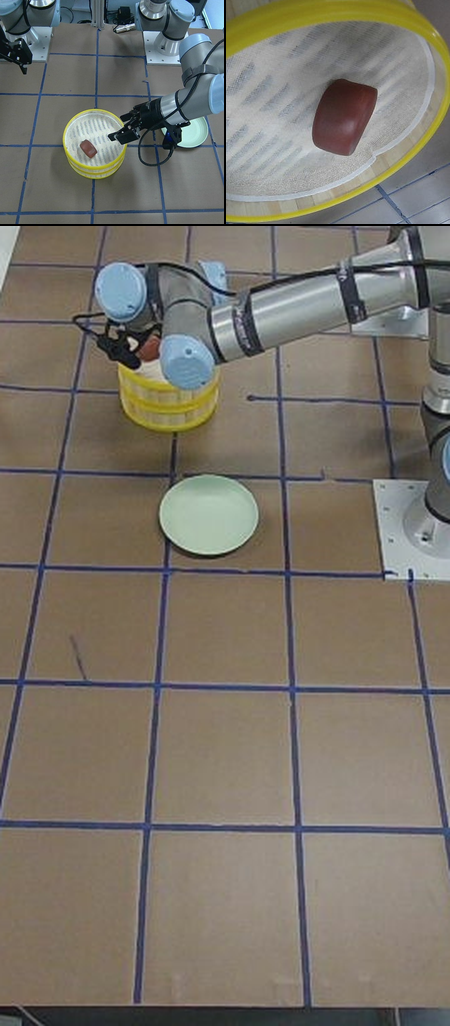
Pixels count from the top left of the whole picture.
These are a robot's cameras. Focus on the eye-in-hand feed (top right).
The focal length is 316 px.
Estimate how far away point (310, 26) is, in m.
0.188
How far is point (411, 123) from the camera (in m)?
0.290
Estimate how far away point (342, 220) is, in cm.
76.1
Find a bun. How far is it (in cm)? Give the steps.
Pixel: (344, 116)
Endpoints: (329, 152), (355, 82)
Size in pixels = sqrt((355 - 329)^2 + (152 - 82)^2) = 75 px
Physical size ≈ 6.3 cm
Distance = focal length * physical size / size in pixels = 316 * 6.3 / 75 = 26.5 cm
